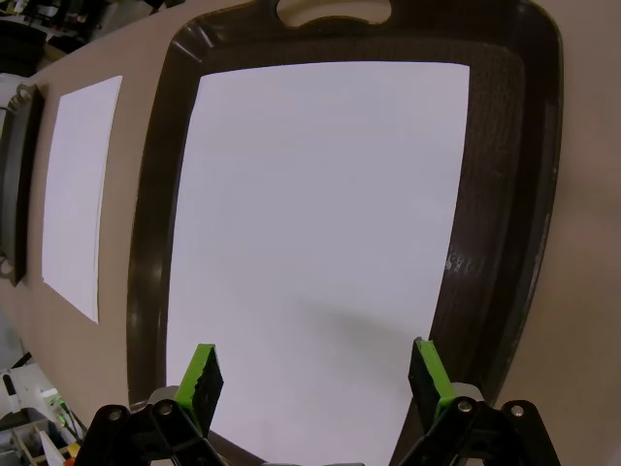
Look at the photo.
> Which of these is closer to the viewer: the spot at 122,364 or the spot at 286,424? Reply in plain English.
In the comparison between the spot at 122,364 and the spot at 286,424, the closer to the camera is the spot at 286,424.
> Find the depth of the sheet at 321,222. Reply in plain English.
The sheet at 321,222 appears at a camera distance of 21.2cm.
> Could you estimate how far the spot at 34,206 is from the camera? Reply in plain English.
The range from the camera to the spot at 34,206 is 47.9cm.
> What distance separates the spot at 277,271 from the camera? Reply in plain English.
The range from the camera to the spot at 277,271 is 22.9cm.
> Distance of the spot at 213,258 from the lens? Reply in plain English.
Relative to the camera, the spot at 213,258 sits at a depth of 25.5cm.
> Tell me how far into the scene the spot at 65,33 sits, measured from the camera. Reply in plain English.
From the viewpoint of this photo, the spot at 65,33 is 203.3cm away.
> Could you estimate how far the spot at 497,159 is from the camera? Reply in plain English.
The spot at 497,159 is at a depth of 16.2cm.
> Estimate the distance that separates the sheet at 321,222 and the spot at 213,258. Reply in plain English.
In the real scene, the sheet at 321,222 and the spot at 213,258 are separated by 9.3cm, point to point.
